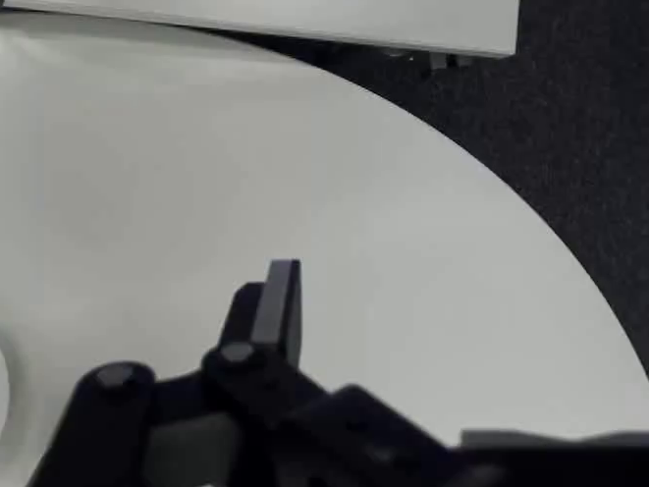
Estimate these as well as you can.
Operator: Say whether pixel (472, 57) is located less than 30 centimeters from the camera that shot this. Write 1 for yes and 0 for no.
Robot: 0
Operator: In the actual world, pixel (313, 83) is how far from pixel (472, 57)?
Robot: 14.7 centimeters
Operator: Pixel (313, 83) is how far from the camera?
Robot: 56.0 centimeters
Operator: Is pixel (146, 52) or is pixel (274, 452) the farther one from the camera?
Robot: pixel (146, 52)
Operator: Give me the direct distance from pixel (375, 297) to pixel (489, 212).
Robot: 13.0 centimeters
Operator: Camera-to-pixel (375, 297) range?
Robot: 59.6 centimeters
